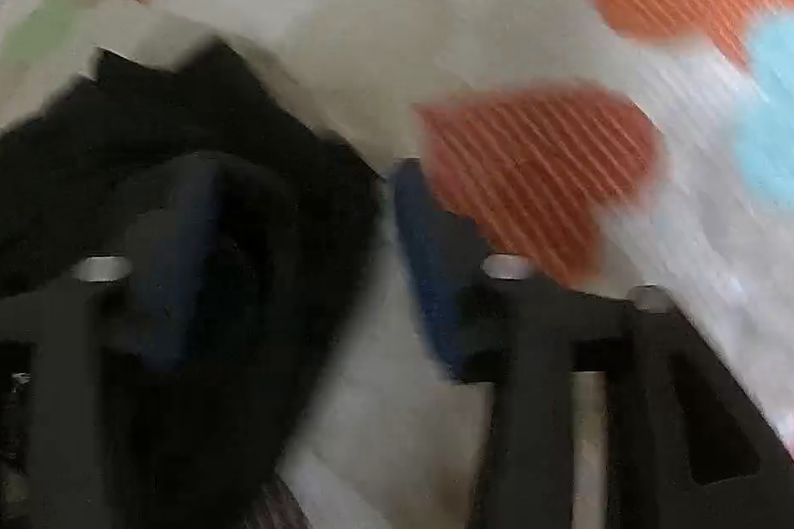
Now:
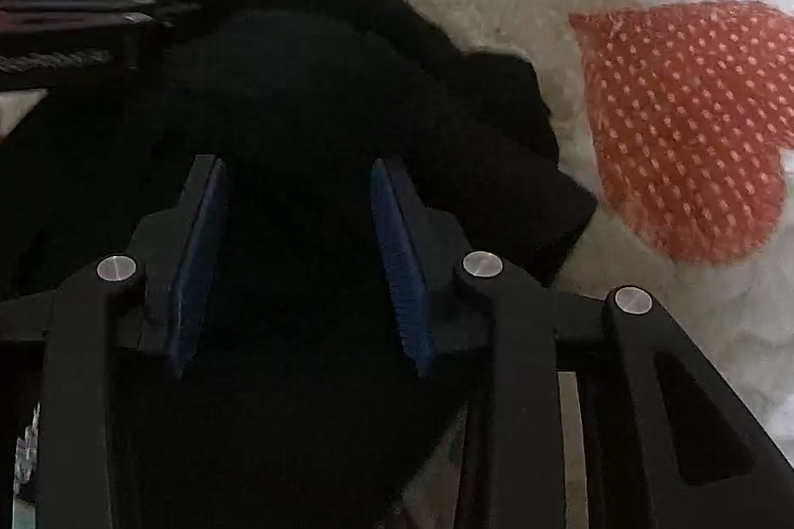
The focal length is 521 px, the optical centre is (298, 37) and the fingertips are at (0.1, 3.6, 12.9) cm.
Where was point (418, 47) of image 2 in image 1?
[290, 143]
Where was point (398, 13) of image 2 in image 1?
[274, 115]
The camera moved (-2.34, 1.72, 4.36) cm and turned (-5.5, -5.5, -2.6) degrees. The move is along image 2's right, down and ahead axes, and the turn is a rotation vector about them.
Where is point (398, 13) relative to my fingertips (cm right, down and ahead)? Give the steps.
In image 1: (274, 115)
Lens distortion: small
With the camera's turn undone = (274, 115) rotated by (5.5, 5.5, 2.6) degrees = (322, 64)
Parallax in x = 322 - 398 = -76 px
Pixels from centre = 322 - 298 = 24 px
Depth = (focal length * move right - pixels from centre * move ahead) / parallax = (521 * (-2.34) - 24 * 4.36) / (-76) = (-1219.14 - 104.64) / (-76) = -1323.78 / (-76) = 17.4 cm
Right of the camera = (x - centre x) * depth / focal length = (398 - 298) * 17.4 / 521 = 3.3 cm
Down from the camera = (y - centre y) * depth / focal length = (13 - 37) * 17.4 / 521 = -0.8 cm
Offset = (right, down, depth) - fingertips = (3.3, -0.8, 17.4) - (0.1, 3.6, 12.9) = (3.2, -4.4, 4.5) cm
Would the fingertips close on that exact spot? no
